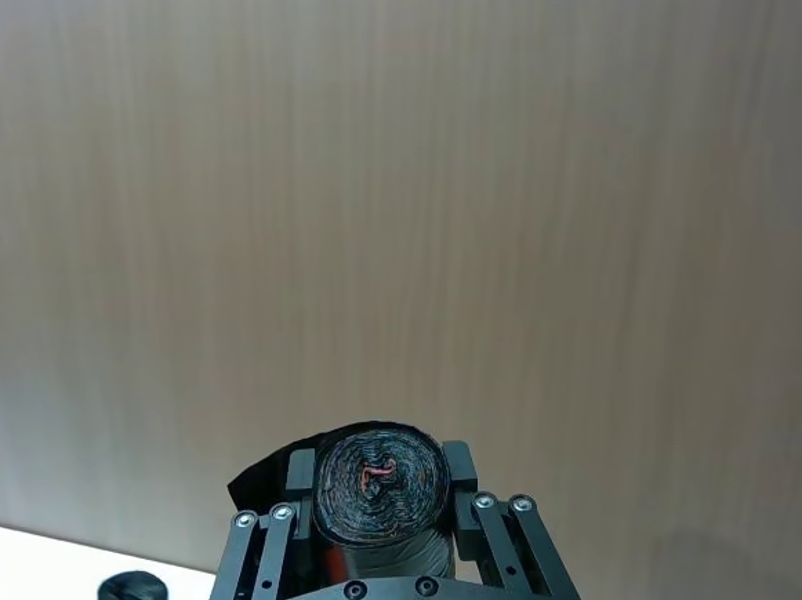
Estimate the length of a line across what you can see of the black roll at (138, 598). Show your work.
Physical span ~ 4.0 cm
Edges: (98, 598), (166, 598)
Apparent span = 166 - 98 = 68 px
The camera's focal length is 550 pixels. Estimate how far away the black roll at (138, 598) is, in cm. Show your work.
Depth = focal length * physical span / apparent span = 550 * 4.0 / 68 = 32.4 cm
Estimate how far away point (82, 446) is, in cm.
54.6
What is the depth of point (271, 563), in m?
0.119
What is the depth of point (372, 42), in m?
0.372
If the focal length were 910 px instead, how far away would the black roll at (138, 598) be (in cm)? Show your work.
Depth = focal length * physical span / apparent span = 910 * 4.0 / 68 = 53.5 cm
